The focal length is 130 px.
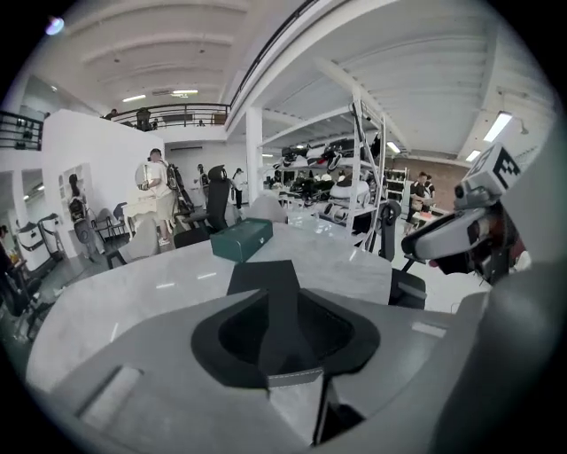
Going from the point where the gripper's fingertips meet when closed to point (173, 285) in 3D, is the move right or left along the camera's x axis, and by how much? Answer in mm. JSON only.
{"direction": "left", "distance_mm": 327}

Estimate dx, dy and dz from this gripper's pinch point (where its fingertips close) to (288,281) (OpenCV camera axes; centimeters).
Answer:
(0.2, 5.5, 13.1)

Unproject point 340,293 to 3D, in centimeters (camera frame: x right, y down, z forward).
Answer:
(14.8, 17.9, 30.5)

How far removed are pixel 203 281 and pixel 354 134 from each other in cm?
125.0

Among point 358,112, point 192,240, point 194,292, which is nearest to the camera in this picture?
point 194,292

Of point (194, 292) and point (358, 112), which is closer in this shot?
point (194, 292)

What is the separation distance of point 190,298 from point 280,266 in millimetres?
251

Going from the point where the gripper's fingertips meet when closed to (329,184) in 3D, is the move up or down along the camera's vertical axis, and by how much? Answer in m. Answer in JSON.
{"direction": "up", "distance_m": 0.512}

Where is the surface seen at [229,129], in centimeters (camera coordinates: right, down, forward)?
(-172.7, -303.4, 360.8)

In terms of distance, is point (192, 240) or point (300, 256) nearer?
point (300, 256)

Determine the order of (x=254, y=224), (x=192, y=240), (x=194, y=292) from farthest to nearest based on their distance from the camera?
1. (x=192, y=240)
2. (x=254, y=224)
3. (x=194, y=292)

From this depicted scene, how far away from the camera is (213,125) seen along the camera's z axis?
3905 millimetres

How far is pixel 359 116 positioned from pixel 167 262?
142.9 cm

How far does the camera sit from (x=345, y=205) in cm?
113.2

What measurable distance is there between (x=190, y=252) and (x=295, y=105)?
136.13 inches

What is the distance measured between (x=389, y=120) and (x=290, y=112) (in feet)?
7.95

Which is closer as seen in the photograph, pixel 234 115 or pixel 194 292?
pixel 194 292

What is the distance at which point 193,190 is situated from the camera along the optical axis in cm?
458.0

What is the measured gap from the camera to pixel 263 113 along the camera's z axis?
2584 mm

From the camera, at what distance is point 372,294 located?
11.36 inches

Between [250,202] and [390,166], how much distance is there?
18.561ft

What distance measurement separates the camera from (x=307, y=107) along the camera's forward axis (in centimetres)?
251.0

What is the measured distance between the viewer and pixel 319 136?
1695 millimetres

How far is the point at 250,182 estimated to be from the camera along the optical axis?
8.532 ft

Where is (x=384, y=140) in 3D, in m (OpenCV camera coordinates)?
(1.078, -0.886, 1.073)

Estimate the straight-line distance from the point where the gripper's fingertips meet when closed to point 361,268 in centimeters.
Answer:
39.7

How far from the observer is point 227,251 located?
0.44 meters
